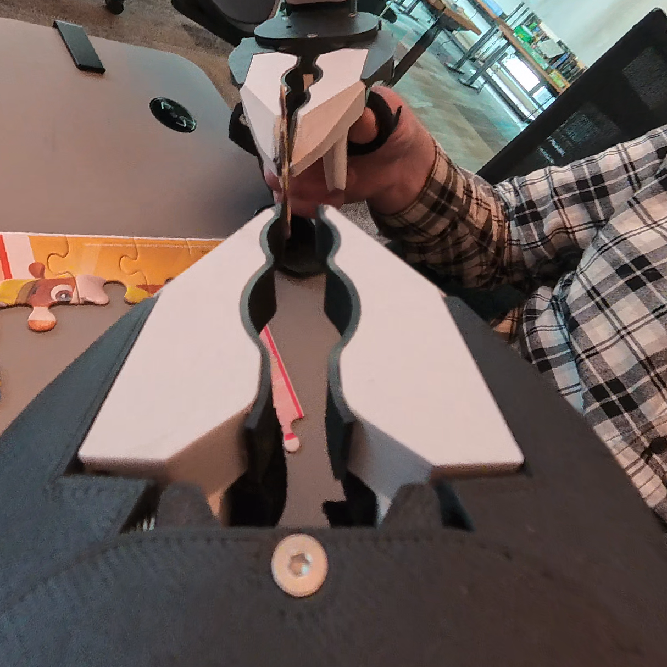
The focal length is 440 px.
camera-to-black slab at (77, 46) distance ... 10 in
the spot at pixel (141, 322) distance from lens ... 3 in
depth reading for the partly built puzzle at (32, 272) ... 7 in
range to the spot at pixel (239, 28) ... 10 in
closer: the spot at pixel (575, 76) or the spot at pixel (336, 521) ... the spot at pixel (336, 521)
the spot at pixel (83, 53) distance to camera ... 10 in
